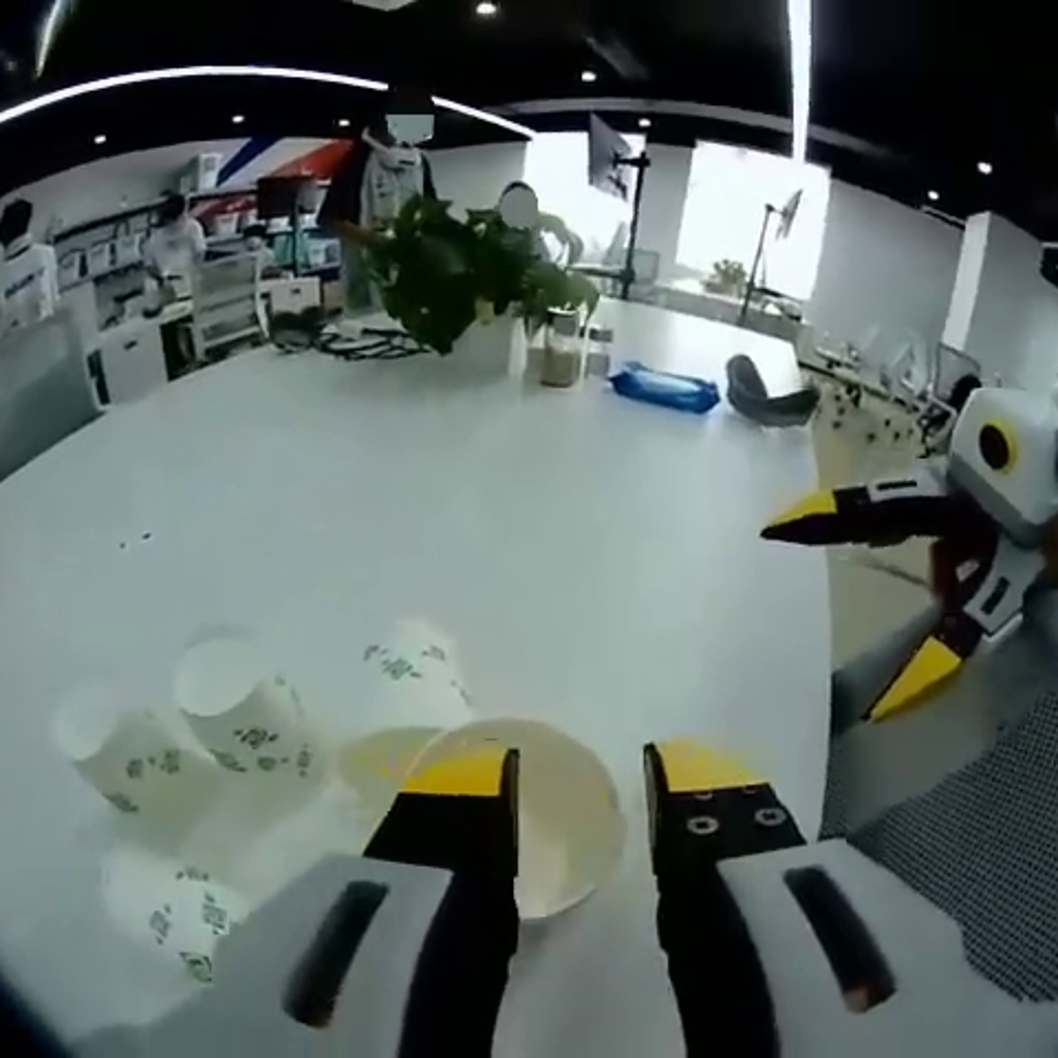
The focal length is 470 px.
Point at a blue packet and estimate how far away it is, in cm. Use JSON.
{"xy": [640, 384], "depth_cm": 71.3}
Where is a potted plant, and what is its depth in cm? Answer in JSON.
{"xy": [448, 274], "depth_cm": 56.2}
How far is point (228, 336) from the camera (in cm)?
199.0
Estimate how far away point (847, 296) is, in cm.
401.5
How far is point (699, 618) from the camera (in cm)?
34.4
